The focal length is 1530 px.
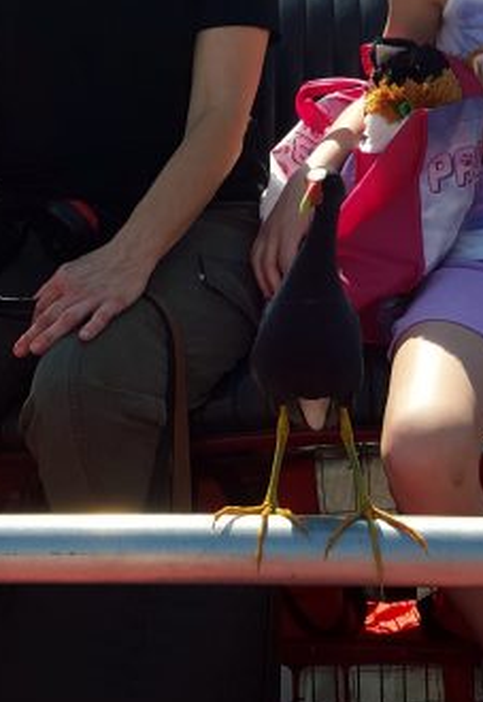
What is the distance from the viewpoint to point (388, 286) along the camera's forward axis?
206 cm

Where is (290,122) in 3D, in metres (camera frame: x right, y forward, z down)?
(0.10, 3.01, -0.45)

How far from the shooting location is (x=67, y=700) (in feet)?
5.85

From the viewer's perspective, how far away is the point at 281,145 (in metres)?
2.29

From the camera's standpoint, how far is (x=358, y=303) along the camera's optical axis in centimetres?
206

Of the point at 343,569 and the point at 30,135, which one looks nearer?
the point at 343,569

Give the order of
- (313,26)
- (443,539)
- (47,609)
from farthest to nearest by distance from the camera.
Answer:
(313,26) → (47,609) → (443,539)

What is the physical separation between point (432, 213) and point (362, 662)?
66cm

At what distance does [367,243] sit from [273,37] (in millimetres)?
394

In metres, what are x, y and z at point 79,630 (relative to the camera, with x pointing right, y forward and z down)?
(-0.18, 1.80, 0.32)

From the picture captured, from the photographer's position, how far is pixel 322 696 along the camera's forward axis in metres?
2.28

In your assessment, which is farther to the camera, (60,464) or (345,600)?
(345,600)

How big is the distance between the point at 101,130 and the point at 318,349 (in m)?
0.94

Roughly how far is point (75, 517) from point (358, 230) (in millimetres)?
964

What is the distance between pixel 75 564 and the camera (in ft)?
3.88

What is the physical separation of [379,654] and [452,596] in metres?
0.15

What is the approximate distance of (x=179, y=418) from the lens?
1936mm

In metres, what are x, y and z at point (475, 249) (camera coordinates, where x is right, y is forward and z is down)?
(0.32, 2.10, -0.14)

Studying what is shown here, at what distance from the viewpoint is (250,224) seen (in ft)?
7.44

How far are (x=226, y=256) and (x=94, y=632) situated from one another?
0.60 m

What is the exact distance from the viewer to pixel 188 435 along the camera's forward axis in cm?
197

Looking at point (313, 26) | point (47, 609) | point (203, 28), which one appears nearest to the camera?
point (47, 609)

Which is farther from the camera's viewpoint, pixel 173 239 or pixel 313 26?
pixel 313 26
